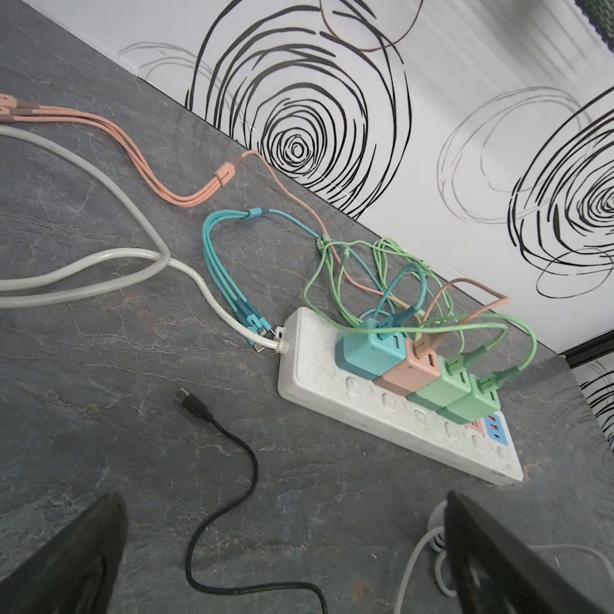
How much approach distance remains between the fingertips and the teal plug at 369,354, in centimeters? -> Estimated 17.5 centimeters.
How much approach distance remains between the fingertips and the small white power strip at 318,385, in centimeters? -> Estimated 16.2 centimeters.
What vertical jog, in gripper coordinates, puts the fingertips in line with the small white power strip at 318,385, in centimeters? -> Go 8.6 centimeters down.
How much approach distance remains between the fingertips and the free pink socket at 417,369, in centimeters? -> Estimated 17.8 centimeters.
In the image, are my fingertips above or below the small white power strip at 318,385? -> The fingertips appear below the small white power strip at 318,385 in the image.
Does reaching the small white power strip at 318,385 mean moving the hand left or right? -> From what I can see, right.
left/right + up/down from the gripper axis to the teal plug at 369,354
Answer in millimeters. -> Shift 71 millimeters right and 68 millimeters down.
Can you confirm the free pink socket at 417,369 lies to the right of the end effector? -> yes
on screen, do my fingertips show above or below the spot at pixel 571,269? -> The fingertips appear below the spot at pixel 571,269 in the picture.
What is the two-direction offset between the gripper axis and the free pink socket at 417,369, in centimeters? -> Move 11.5 centimeters right and 8.5 centimeters down.
